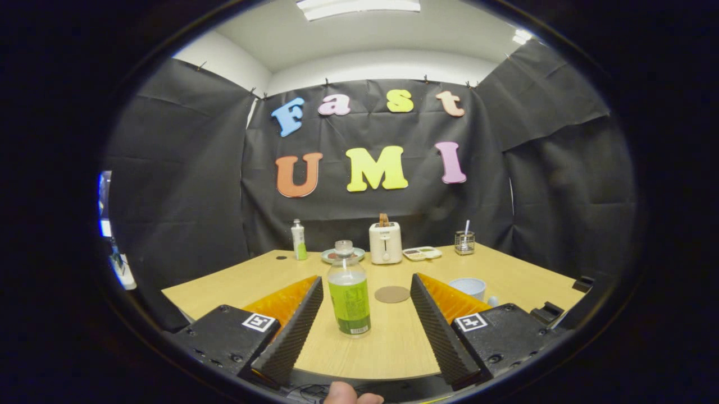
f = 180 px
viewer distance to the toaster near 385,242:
68.1cm
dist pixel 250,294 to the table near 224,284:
13.2cm
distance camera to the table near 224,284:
38.7cm
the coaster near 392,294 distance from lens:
40.9cm
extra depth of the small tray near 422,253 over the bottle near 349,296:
50.0cm
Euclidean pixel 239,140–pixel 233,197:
46.7cm
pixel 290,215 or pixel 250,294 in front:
pixel 250,294
